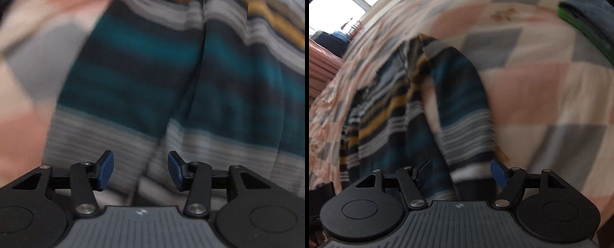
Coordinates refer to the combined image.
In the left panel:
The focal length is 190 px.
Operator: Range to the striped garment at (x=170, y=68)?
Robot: It's about 22.4 cm away.
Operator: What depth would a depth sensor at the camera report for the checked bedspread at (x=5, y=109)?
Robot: About 19.4 cm.
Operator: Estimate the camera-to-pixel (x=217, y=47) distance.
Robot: It's 21.5 cm away.
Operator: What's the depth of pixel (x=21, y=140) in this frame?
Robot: Pixel (x=21, y=140) sits about 19.6 cm away.
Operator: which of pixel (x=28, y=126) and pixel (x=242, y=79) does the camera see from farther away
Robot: Pixel (x=242, y=79), it's more distant.
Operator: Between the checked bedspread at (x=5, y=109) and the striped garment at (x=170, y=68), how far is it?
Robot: roughly 22.5 cm
